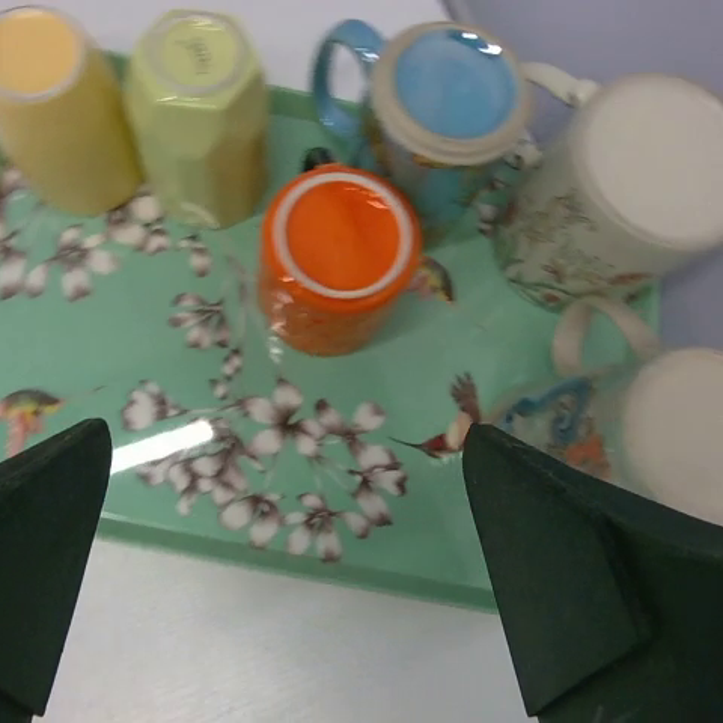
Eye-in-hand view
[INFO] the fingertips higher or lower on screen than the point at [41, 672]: Higher.
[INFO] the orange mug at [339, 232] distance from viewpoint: 303 mm.
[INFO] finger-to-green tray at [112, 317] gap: 254 mm.
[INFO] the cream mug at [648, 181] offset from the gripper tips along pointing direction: 176 mm.
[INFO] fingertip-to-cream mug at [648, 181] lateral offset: Right by 178 mm.
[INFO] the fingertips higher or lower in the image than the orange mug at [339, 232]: Lower.
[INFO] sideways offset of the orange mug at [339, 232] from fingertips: Right by 24 mm.
